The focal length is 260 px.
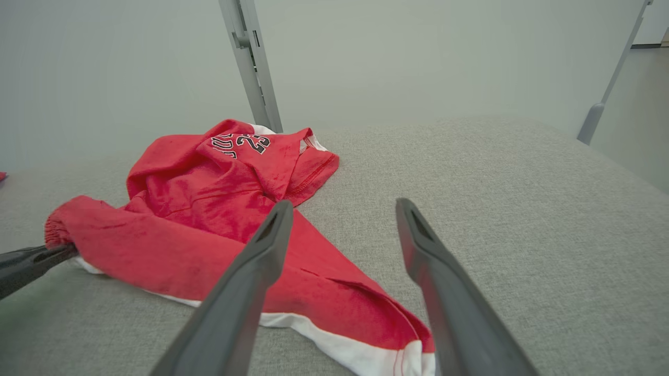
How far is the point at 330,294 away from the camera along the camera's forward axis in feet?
0.521

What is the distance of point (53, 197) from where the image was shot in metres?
0.330

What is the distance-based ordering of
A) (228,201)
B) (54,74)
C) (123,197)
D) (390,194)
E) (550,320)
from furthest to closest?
(54,74), (123,197), (390,194), (228,201), (550,320)

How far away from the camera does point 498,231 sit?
22.0cm

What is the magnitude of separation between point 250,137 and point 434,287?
259 millimetres

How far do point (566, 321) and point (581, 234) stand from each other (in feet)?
0.297

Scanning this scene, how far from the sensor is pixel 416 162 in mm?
314

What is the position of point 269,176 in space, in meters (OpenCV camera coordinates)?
(-0.063, -0.010, 0.250)

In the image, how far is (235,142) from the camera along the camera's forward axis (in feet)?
0.899

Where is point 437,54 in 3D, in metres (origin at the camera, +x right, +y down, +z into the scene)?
(0.260, -0.337, 0.648)

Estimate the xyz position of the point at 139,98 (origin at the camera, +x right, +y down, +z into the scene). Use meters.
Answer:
(-0.541, -0.246, 0.697)

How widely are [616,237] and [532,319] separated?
0.123 metres

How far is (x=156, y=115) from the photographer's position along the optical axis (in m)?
0.728

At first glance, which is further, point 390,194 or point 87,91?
point 87,91

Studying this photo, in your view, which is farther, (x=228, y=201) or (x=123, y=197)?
(x=123, y=197)

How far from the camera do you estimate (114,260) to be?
18.6cm

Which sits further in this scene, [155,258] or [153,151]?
[153,151]

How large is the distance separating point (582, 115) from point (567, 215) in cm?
78.9

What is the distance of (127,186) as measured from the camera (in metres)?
0.250

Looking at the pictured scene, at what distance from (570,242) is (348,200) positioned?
19.1 cm

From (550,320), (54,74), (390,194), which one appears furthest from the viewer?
(54,74)

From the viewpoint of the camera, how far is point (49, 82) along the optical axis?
65.7cm

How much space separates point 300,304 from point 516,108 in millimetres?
847
